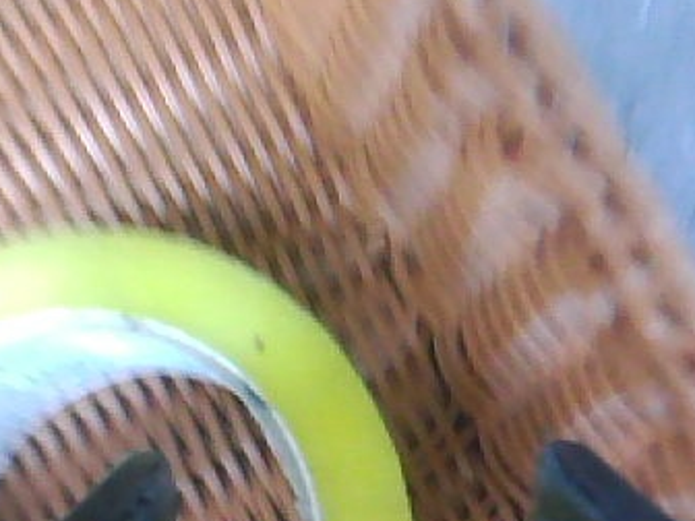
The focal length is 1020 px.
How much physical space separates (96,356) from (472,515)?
0.09m

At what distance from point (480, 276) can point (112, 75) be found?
0.10m

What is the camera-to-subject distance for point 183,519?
218mm

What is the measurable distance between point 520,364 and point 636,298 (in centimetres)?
3.6

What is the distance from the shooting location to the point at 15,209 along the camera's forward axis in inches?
9.14

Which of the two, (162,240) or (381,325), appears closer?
(162,240)

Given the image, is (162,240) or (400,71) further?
(400,71)

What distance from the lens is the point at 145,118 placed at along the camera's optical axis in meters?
0.23

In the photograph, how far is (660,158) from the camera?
0.24 meters

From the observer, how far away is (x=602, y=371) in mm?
182

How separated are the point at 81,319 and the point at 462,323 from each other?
0.259 feet

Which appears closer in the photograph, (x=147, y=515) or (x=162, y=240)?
(x=147, y=515)

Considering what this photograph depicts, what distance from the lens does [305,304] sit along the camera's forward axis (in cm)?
22.4

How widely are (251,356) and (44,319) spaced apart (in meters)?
0.04

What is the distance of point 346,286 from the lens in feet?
0.74

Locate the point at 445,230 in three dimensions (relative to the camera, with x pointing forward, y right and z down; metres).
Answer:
(0.207, 0.020, -0.006)

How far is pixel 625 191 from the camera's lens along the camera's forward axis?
171mm

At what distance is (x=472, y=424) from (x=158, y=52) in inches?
4.37

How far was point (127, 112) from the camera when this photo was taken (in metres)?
0.23

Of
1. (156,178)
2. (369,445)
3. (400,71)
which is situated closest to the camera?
(369,445)

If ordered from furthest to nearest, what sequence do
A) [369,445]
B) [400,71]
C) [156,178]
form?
[156,178], [400,71], [369,445]

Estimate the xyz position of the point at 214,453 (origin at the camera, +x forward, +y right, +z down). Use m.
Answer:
(0.220, -0.029, 0.042)

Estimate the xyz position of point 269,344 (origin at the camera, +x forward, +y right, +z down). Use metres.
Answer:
(0.173, -0.013, 0.014)
